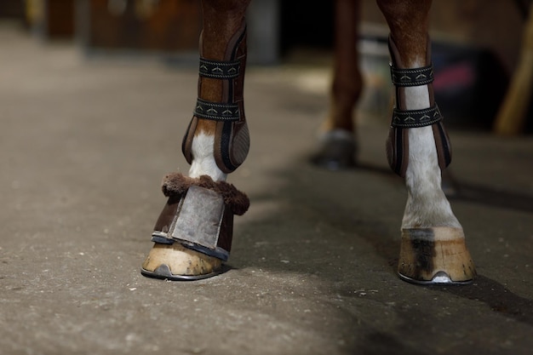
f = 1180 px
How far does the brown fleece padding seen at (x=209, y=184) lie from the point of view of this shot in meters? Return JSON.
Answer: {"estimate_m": 1.98}
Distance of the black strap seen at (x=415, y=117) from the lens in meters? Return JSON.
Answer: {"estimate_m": 1.98}
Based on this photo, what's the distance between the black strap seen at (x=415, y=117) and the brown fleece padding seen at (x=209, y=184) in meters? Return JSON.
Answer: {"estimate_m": 0.36}
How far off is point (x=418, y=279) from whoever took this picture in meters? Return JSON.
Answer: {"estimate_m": 1.96}
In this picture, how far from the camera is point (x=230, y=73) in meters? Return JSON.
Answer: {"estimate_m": 1.98}
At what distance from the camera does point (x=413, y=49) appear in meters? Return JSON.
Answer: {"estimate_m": 1.97}
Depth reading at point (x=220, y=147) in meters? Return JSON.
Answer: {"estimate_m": 1.99}
